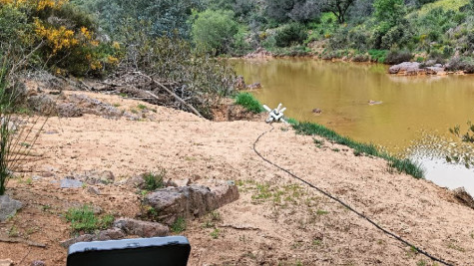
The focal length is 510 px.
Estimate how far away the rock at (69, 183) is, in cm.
462.5
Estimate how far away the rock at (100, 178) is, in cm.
502.0
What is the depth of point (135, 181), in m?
5.01
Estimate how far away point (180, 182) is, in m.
5.17
